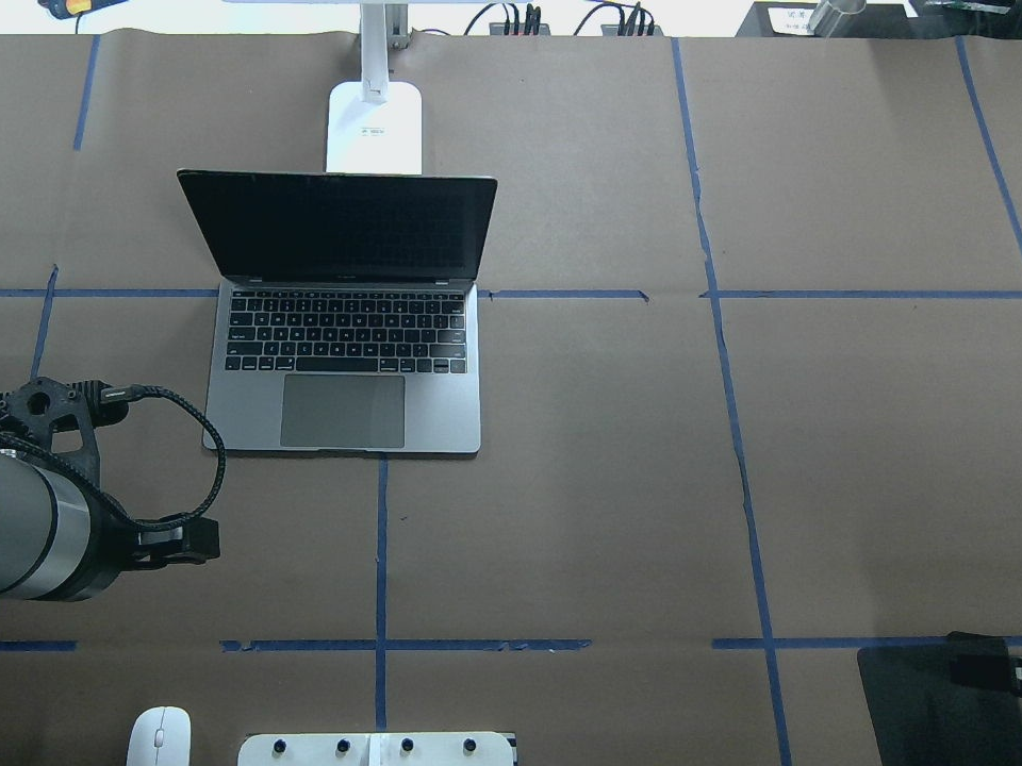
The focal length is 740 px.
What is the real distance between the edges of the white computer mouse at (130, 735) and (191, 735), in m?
0.06
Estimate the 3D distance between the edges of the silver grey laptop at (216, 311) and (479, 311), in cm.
31.3
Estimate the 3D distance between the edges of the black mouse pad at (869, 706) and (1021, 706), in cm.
14.4
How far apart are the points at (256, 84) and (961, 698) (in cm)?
107.7
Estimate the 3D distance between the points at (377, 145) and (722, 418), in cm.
53.2
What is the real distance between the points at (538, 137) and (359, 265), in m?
0.31
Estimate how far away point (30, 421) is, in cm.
46.5
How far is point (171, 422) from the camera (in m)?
0.83
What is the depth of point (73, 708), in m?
0.73
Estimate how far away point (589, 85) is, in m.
1.01
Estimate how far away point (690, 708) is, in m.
0.74
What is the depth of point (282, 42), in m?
1.03
